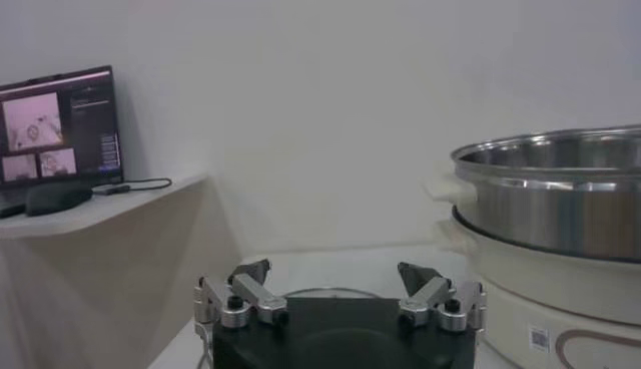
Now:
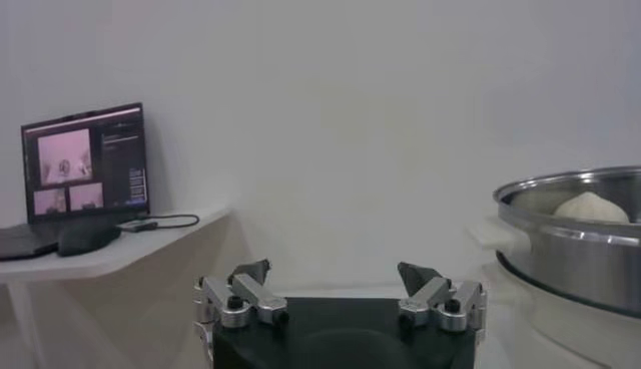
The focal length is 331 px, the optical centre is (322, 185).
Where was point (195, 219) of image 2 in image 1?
[168, 181]
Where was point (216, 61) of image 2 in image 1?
[188, 23]
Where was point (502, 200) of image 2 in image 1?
[459, 158]
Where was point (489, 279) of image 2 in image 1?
[443, 232]
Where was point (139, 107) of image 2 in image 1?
[109, 71]
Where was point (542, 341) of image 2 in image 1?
[486, 285]
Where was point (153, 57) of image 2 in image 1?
[122, 18]
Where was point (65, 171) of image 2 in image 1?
[34, 137]
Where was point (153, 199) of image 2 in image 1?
[127, 165]
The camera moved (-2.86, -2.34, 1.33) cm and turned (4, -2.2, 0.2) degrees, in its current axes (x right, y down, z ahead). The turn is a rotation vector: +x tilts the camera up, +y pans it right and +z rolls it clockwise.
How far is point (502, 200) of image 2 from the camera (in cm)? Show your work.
Match in image 1: (459, 158)
Lens distortion: small
Without the rotation = (459, 158) rotated by (-4, 2.2, -0.2) degrees = (474, 180)
Shift in x = 474 - 502 = -28 px
Pixels from centre = 474 - 322 = 152 px
Depth = (focal length * move right - pixels from centre * move ahead) / shift = (331 * (-2.86) - 152 * 1.33) / (-28) = (-946.66 - 202.16) / (-28) = -1148.82 / (-28) = 41.0 cm
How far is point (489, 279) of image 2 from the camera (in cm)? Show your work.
Match in image 1: (443, 232)
Lens distortion: small
Without the rotation = (443, 232) rotated by (-4, 2.2, -0.2) degrees = (459, 256)
Shift in x = 459 - 489 = -30 px
Pixels from centre = 459 - 322 = 137 px
Depth = (focal length * move right - pixels from centre * move ahead) / shift = (331 * (-2.86) - 137 * 1.33) / (-30) = (-946.66 - 182.21) / (-30) = -1128.87 / (-30) = 37.6 cm
